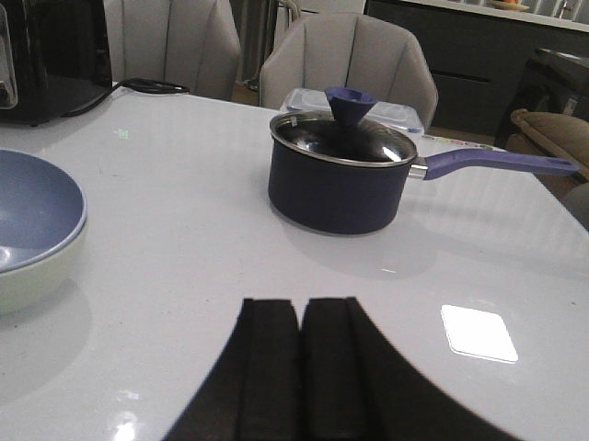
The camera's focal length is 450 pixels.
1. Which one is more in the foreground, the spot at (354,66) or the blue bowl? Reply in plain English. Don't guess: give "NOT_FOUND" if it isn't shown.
Between the spot at (354,66) and the blue bowl, the one more in the foreground is the blue bowl.
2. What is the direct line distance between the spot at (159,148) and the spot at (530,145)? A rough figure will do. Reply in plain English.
distance from the spot at (159,148) to the spot at (530,145) is roughly 131 cm
